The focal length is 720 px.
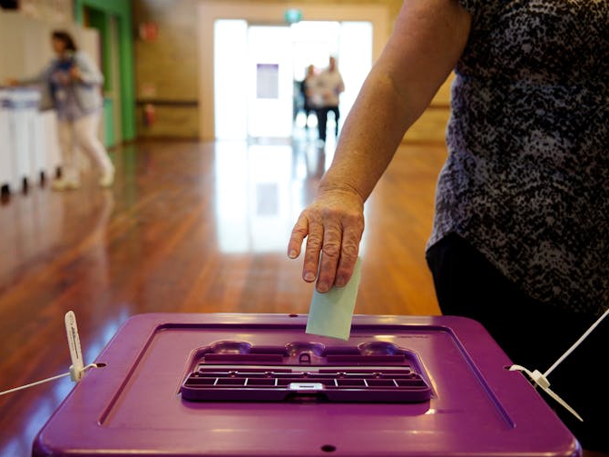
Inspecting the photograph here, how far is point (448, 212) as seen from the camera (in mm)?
1245

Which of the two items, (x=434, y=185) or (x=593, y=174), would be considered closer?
(x=593, y=174)

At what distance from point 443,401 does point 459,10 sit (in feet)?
1.92

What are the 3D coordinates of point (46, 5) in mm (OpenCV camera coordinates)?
(-2916, -2516, 8185)

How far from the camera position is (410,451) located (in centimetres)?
68

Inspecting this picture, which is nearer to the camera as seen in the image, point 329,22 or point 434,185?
point 434,185

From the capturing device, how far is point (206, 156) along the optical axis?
33.5 ft

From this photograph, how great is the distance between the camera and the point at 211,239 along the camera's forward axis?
4675mm

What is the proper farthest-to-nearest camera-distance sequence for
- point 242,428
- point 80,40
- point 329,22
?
point 329,22, point 80,40, point 242,428

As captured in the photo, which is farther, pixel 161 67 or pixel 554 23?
pixel 161 67

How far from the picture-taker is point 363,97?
3.49ft

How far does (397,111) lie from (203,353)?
45cm

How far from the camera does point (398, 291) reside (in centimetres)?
350

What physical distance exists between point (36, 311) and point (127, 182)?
4.38m

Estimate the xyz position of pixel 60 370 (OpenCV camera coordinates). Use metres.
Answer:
(-0.82, 0.48, 2.43)

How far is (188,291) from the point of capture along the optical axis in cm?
348

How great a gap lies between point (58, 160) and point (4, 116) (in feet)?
5.13

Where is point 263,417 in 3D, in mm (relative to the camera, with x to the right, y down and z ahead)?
(-43, 199, 761)

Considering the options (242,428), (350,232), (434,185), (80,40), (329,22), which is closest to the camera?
(242,428)

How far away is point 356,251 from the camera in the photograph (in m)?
0.86

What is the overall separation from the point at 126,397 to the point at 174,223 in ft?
14.6

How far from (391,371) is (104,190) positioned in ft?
20.5

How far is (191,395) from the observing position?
2.64 ft
